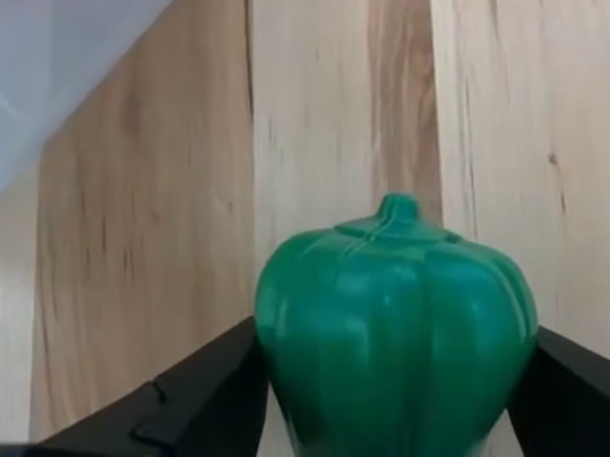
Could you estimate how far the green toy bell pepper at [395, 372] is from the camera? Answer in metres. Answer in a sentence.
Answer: The green toy bell pepper at [395, 372] has a depth from the camera of 0.072 m.
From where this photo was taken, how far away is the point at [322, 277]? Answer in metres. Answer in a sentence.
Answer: The point at [322, 277] sits 0.078 m from the camera.
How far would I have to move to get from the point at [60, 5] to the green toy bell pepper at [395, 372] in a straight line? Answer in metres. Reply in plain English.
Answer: Straight-line distance, the point at [60, 5] to the green toy bell pepper at [395, 372]: 0.109 m.
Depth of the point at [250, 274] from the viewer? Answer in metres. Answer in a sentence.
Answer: From where the picture was taken, the point at [250, 274] is about 0.118 m away.
